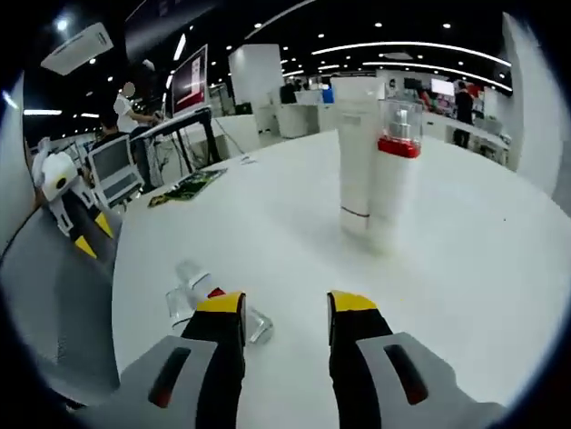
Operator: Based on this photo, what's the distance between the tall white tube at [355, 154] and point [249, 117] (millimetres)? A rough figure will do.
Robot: 2000
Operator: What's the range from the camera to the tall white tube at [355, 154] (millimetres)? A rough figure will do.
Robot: 178
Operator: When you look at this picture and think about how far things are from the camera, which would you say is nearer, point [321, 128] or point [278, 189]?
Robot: point [278, 189]
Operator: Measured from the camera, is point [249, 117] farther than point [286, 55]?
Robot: nope
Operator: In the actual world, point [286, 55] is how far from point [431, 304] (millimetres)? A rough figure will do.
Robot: 5989
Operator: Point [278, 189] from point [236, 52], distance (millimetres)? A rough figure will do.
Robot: 5030
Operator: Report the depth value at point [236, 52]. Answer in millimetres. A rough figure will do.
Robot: 3313
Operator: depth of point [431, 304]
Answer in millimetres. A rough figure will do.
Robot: 132
